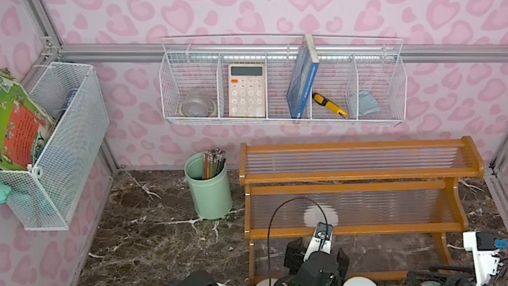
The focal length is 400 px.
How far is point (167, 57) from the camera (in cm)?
94.1
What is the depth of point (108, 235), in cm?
108.2
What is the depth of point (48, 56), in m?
0.92
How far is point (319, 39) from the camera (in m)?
0.97
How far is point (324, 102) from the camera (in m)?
0.97
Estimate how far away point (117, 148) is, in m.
1.21
